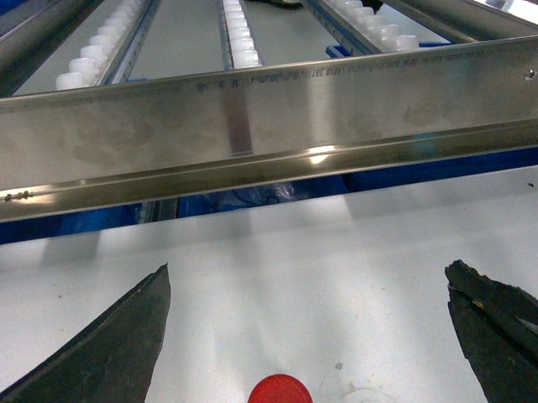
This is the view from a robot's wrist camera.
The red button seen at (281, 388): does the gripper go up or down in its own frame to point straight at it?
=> down
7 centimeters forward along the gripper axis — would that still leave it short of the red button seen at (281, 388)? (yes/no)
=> no
